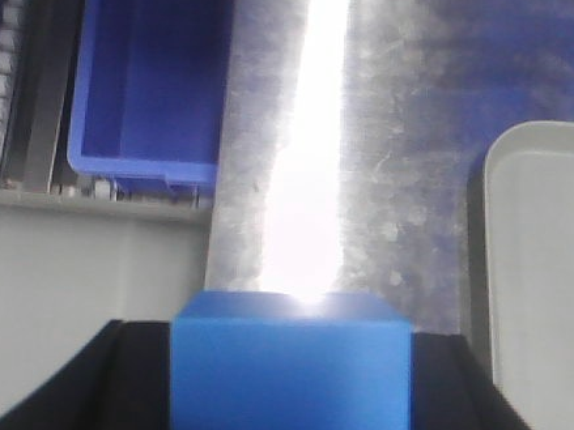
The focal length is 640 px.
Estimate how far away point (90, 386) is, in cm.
9.1
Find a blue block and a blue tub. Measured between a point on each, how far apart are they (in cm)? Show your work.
Blue block: at (290, 390), depth ~ 9.1 cm
Blue tub: at (157, 29), depth ~ 98.0 cm
Difference in the image plane ~ 38.2 cm
Depth difference = 98.0 - 9.1 = 88.9 cm
Distance = sqrt(difference in the image plane**2 + depth difference**2) = sqrt(38.2**2 + 88.9**2) = 96.8 cm
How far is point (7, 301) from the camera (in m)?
0.995
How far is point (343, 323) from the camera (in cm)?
9.0
